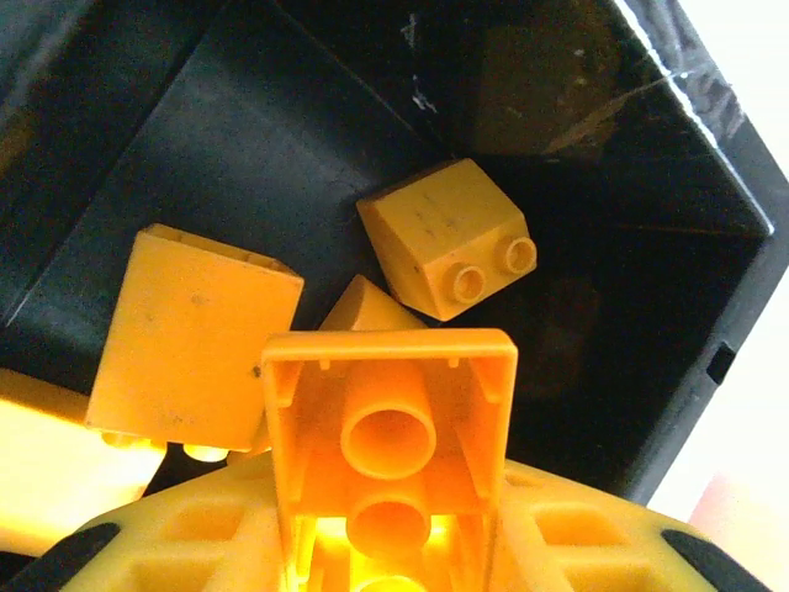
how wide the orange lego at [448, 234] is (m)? 0.038 m or so.
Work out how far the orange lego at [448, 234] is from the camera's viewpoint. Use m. It's 0.116 m away.
